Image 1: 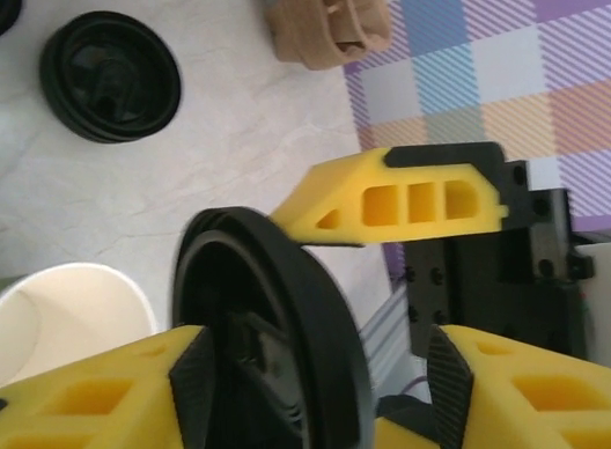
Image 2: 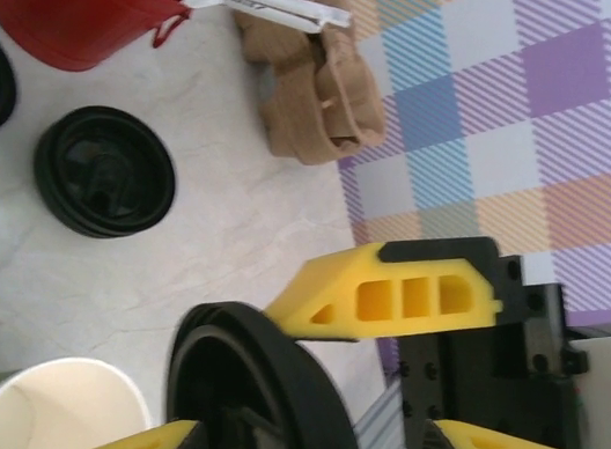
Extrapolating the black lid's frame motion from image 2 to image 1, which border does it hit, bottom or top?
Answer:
top
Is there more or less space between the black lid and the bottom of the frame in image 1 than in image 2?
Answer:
more
